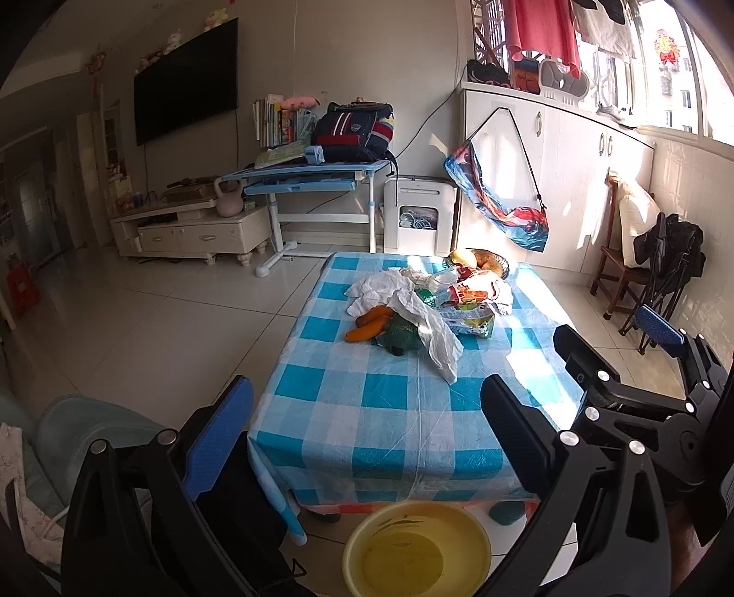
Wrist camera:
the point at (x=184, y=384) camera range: 847 mm.
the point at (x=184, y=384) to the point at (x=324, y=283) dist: 734 mm.
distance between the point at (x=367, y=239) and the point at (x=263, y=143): 831 mm.
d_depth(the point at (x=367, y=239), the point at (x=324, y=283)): 1083 mm.
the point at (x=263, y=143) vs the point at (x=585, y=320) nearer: The point at (x=585, y=320).
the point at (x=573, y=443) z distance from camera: 61 mm.
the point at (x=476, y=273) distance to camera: 441 mm.
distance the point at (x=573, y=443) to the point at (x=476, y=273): 407 mm.
